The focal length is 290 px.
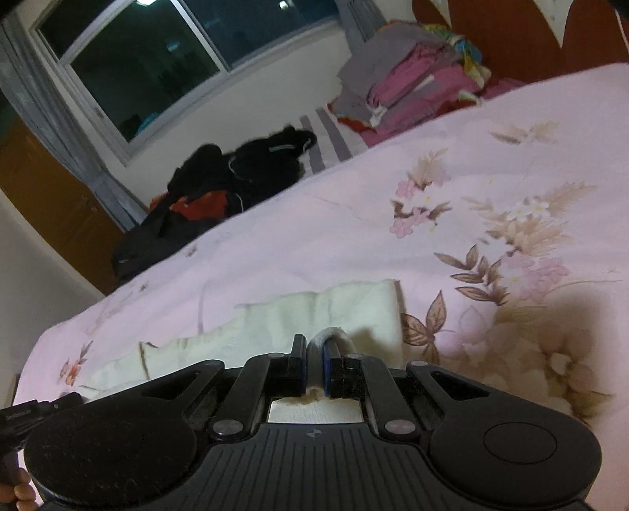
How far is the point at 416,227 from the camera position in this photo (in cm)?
23.5

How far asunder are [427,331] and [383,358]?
0.04 m

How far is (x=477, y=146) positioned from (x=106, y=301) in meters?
0.66

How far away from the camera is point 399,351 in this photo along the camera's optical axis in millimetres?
173

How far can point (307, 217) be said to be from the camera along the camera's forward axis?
1.017 ft

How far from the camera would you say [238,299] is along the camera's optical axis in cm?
27.8

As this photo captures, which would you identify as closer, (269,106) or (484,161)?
(484,161)

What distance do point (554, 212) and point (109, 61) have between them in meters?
2.18

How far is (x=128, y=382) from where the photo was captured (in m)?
0.28

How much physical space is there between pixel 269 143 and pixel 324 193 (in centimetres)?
87.3

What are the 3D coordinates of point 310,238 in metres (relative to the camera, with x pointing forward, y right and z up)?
(0.286, -0.001, 0.033)

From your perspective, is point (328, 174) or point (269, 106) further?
point (269, 106)

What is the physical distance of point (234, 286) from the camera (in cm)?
29.4

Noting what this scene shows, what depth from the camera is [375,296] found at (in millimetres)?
207

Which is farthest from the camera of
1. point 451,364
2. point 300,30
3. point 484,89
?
point 300,30

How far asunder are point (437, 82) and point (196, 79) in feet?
4.46

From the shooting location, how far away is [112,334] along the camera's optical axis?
1.209 ft

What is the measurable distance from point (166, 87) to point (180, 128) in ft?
0.98

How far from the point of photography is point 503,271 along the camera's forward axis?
0.562ft

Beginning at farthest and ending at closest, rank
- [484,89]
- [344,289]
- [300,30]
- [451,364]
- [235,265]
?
1. [300,30]
2. [484,89]
3. [235,265]
4. [344,289]
5. [451,364]

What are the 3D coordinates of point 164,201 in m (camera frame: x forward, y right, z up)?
(1.273, -0.718, 0.341)

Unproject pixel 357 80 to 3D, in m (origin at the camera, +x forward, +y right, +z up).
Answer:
(1.102, 0.203, 0.855)

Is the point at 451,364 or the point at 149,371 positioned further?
the point at 149,371
